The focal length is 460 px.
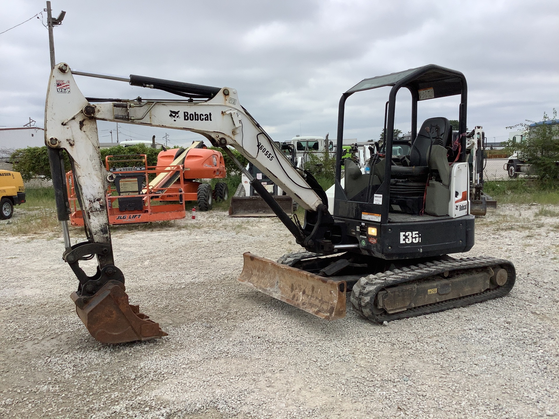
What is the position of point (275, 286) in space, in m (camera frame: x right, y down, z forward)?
(-0.04, 0.90, 5.44)

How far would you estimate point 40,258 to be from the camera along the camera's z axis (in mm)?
8227

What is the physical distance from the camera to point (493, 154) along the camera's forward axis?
3133 centimetres

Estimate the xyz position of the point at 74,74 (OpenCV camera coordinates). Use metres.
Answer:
(-1.81, -1.19, 4.09)

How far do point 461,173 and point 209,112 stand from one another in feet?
9.71

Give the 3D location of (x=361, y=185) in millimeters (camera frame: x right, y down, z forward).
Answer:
(926, -267, 5207)

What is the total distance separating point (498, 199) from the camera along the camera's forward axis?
48.6 ft

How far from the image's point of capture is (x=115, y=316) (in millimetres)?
4141

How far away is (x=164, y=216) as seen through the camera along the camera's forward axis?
37.1 feet

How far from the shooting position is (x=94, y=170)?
13.6 feet

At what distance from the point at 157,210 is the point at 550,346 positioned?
9.84 metres

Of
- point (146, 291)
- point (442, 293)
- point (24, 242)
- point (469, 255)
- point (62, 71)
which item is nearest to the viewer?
point (62, 71)

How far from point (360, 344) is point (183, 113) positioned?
2761 millimetres

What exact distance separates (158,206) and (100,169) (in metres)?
8.07

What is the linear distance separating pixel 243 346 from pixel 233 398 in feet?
3.05

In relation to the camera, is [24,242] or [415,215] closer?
[415,215]

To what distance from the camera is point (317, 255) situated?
19.5 ft

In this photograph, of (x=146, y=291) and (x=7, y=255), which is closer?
(x=146, y=291)

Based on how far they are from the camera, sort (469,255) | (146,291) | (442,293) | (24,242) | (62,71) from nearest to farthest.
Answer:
1. (62,71)
2. (442,293)
3. (146,291)
4. (469,255)
5. (24,242)

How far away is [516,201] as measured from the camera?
14.3m

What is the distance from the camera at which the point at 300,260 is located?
231 inches

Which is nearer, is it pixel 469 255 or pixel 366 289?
pixel 366 289

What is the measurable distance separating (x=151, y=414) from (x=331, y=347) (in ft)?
5.69
